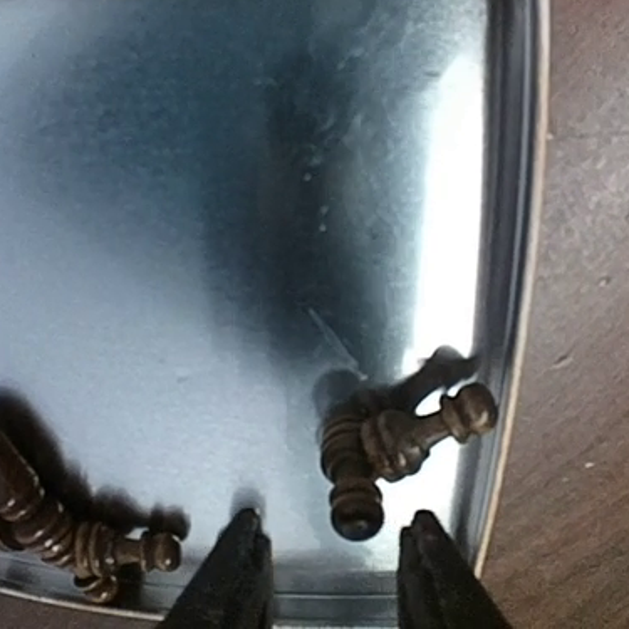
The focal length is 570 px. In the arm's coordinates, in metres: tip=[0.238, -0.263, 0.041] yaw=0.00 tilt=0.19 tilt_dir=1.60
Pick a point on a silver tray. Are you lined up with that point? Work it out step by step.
Silver tray: at (151, 175)
Going straight down, the gripper lands at: (334, 494)
Gap right in the image ≈ -0.037 m
Gap up in the image ≈ 0.060 m
Image right, in the arm's axes = (cos(yaw), sin(yaw)) = (cos(0.00), sin(0.00)) = (1.000, 0.000)
Image up, in the arm's axes = (-sin(yaw), cos(yaw)) = (0.000, 1.000)
Move = gap right * image right + gap up * image up = -0.037 * (1.000, 0.000) + 0.060 * (0.000, 1.000) = (-0.037, 0.060) m
New position = tip + move = (0.238, -0.263) + (-0.037, 0.060) = (0.201, -0.203) m
Distance to move = sqrt((-0.037)^2 + 0.060^2) = 0.070 m
Lined up (within 0.02 m)? 0.070 >= 0.02, so no
